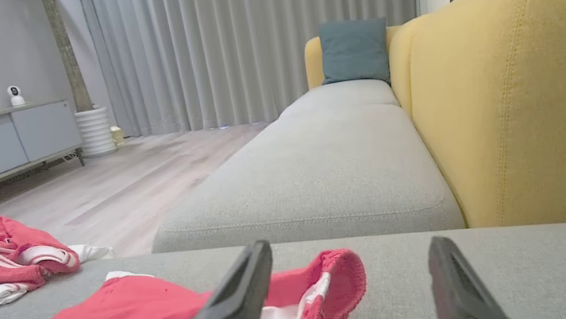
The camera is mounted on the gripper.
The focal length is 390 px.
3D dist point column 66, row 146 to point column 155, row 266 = 117 in.
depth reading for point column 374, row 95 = 75 in.
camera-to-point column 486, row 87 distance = 21 in.
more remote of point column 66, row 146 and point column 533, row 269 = Point column 66, row 146.
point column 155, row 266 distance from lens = 19 in.
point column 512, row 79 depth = 20 in.
